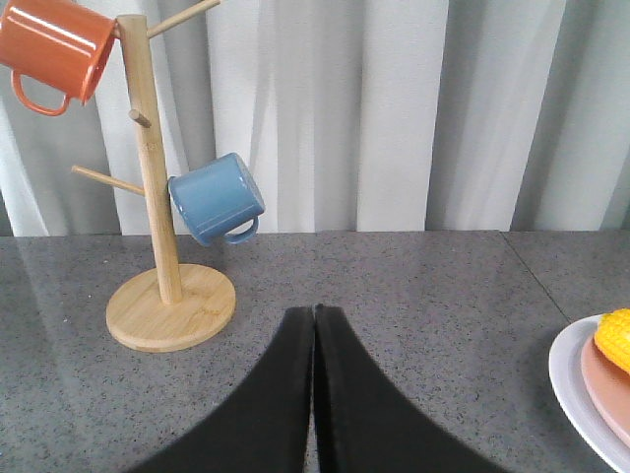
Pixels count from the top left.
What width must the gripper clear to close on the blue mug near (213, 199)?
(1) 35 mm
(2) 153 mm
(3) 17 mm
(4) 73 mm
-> (4)
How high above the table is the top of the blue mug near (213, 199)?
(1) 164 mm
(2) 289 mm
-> (1)
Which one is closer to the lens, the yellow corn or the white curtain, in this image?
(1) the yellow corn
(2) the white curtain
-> (1)
